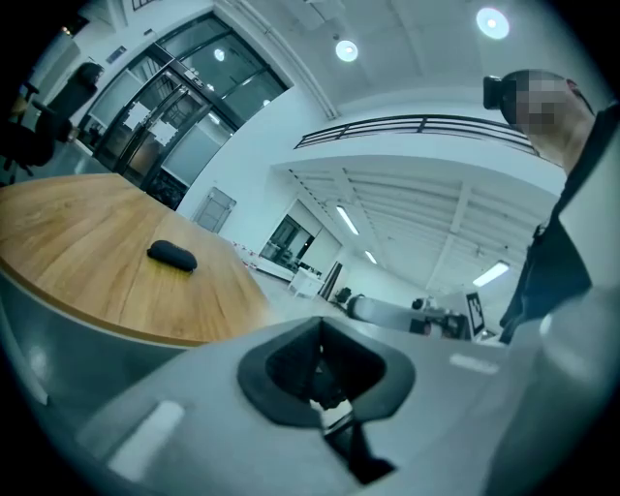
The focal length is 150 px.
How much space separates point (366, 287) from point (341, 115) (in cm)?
543.3

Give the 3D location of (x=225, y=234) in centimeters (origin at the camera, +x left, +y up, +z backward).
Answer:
(203.0, 24.6, -297.1)

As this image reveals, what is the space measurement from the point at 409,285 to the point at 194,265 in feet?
17.638

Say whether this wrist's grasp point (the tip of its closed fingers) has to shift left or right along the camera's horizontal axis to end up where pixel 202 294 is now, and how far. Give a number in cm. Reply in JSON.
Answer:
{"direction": "left", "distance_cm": 32.7}

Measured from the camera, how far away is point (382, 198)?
2252 mm

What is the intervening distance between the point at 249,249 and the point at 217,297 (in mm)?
3351

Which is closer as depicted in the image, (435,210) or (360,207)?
(435,210)

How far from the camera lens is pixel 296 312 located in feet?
10.439

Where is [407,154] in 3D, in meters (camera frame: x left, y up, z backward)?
(-0.883, 0.882, -1.136)

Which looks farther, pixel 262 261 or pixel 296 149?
pixel 262 261

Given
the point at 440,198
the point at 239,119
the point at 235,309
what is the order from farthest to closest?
the point at 239,119
the point at 440,198
the point at 235,309

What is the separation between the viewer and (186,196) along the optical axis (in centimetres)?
225.8

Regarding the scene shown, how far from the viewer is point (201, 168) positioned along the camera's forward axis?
2.422 metres

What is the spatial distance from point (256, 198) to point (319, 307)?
11.648 feet

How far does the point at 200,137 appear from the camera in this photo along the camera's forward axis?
7.013 ft

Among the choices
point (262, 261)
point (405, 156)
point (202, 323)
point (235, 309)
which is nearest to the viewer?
point (202, 323)

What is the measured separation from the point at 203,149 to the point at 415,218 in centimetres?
427.6

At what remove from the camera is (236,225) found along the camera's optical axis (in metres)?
3.072

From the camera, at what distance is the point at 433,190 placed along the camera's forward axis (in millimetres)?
1426

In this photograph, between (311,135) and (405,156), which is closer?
(405,156)

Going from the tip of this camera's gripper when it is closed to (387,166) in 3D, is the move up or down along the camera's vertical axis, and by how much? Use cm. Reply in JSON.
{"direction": "up", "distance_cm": 93.7}

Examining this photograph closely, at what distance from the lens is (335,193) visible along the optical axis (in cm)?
311.0

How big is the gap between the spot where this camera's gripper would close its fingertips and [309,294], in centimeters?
432.9

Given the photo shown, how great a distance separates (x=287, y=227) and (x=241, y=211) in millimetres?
1507

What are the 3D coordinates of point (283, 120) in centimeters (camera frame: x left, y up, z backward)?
(75.4, 293.3, -275.4)

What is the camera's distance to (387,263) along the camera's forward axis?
14.978 ft

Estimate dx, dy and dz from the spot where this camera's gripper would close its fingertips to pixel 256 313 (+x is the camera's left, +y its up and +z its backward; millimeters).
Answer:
(208, -175, -336)
